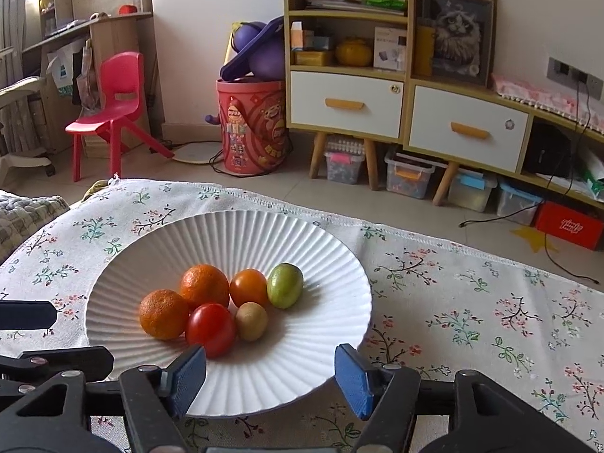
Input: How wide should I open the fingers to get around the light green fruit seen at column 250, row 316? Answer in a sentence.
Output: Measured across, the light green fruit seen at column 250, row 316 comes to 2.3cm.
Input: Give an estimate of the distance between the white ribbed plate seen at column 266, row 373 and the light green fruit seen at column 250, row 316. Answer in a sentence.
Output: The 3D distance between the white ribbed plate seen at column 266, row 373 and the light green fruit seen at column 250, row 316 comes to 4.6cm.
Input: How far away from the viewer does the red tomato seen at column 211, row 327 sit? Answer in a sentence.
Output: The depth of the red tomato seen at column 211, row 327 is 22.5cm.
